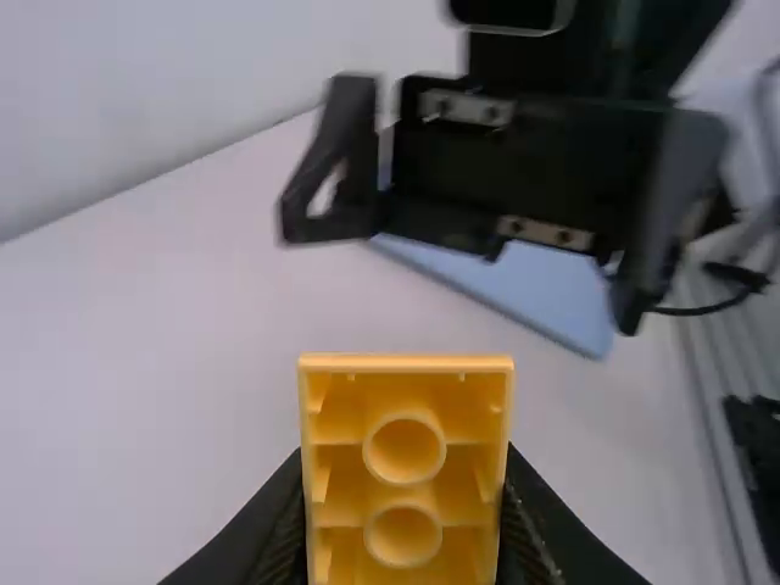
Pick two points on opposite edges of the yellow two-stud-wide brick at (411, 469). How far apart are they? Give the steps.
True size ~ 3.3 cm
Edges: (302, 469), (505, 469)
Apparent size = 505 - 302 = 203 px
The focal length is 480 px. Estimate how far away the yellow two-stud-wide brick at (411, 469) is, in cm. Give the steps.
Distance from the camera = focal length * true size / apparent size = 480 * 3.3 / 203 = 7.8 cm
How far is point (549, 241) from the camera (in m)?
0.20
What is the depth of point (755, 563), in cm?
40.6
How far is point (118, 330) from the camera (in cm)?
37.4
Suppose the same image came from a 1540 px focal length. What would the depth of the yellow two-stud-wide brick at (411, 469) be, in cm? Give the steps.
Distance from the camera = focal length * true size / apparent size = 1540 * 3.3 / 203 = 25.0 cm
